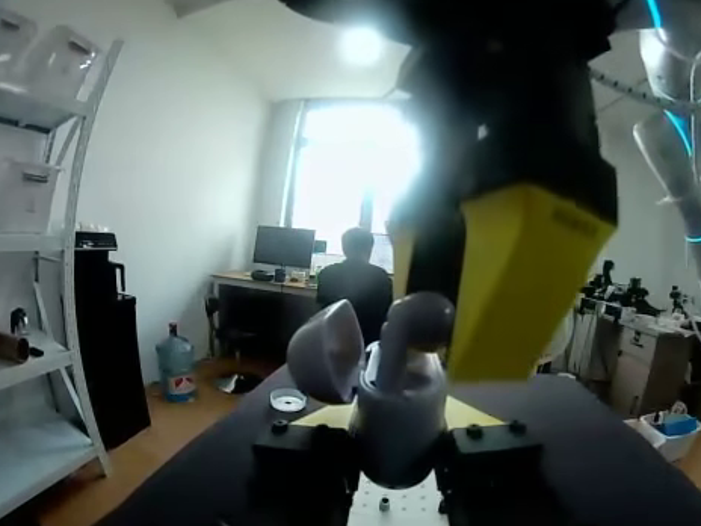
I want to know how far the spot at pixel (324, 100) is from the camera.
298.8 cm
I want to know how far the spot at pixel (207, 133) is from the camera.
220.5 cm
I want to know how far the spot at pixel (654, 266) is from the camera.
195.1 cm
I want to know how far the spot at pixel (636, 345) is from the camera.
121.4 cm
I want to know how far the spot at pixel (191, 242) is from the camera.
222.2 cm
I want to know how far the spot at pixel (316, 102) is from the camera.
301.9 cm
